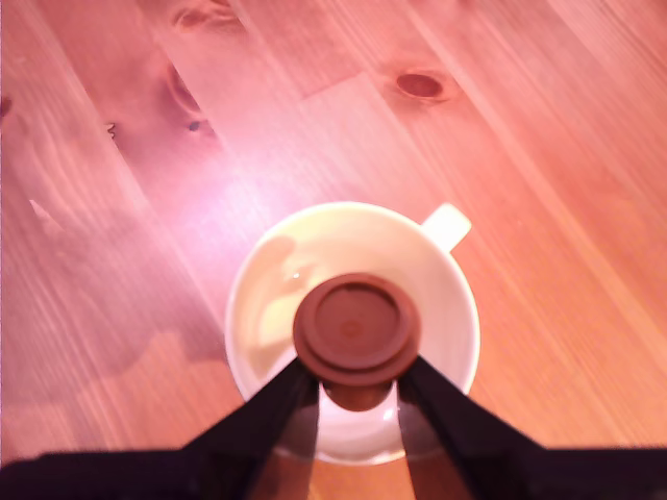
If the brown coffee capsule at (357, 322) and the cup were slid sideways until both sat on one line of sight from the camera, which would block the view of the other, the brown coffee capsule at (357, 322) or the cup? the brown coffee capsule
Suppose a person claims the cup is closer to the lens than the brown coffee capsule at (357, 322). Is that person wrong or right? wrong
